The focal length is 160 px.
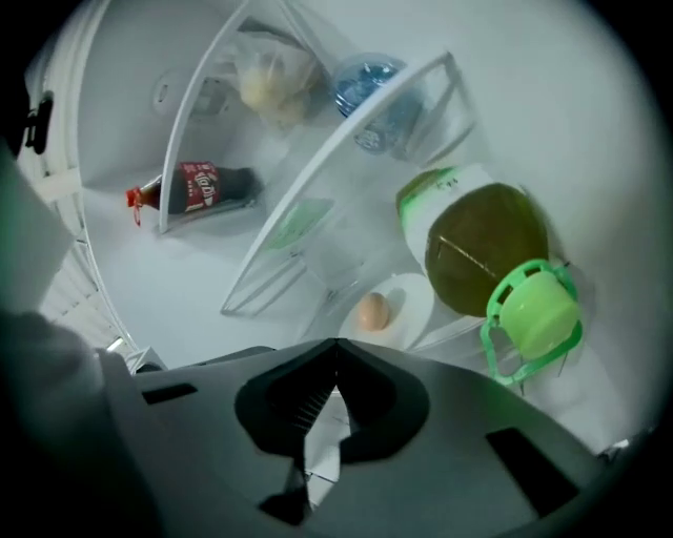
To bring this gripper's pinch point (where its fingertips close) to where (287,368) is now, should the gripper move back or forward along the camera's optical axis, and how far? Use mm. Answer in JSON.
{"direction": "back", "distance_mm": 41}

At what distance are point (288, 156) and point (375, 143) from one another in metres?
0.28

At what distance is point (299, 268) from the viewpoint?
1.448 feet

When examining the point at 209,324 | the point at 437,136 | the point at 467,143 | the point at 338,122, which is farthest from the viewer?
the point at 338,122

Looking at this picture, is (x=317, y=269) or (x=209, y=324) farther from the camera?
(x=317, y=269)

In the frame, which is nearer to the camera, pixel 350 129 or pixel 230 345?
pixel 350 129

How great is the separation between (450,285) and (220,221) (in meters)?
0.44

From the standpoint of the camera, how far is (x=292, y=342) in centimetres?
31.7

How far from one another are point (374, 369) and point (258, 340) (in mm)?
274

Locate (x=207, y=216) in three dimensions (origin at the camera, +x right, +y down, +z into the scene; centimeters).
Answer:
(-29.9, -10.9, 30.0)

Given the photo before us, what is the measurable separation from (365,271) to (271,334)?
0.876 ft

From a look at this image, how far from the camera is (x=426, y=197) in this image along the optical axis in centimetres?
9.6

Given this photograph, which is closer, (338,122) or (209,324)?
(209,324)

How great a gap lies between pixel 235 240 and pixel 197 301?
0.553ft

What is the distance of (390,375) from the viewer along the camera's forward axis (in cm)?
6.0

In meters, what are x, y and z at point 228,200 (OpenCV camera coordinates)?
(-0.267, -0.158, 0.332)

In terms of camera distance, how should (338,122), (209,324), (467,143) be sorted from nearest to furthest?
(467,143)
(209,324)
(338,122)

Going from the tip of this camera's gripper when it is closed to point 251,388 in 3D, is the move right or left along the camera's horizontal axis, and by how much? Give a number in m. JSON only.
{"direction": "left", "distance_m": 0.026}

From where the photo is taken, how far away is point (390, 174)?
0.31 metres

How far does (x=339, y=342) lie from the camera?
0.327 feet

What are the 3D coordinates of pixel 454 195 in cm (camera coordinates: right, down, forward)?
(6.5, -3.8, 7.4)

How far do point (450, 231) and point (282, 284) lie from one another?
36.0cm

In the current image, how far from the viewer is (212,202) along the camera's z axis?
0.28 m

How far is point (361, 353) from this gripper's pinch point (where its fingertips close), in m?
0.03

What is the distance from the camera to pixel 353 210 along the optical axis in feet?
1.21

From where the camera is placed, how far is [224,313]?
246 mm

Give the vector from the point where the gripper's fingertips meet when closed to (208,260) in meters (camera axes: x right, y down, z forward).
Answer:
(-0.250, -0.062, 0.162)
